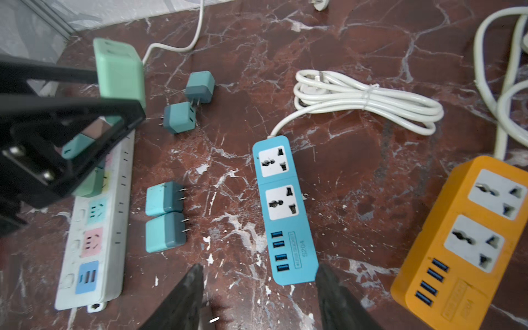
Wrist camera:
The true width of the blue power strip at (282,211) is 5 centimetres.
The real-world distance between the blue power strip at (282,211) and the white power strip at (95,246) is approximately 27 centimetres.
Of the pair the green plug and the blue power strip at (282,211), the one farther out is the blue power strip.
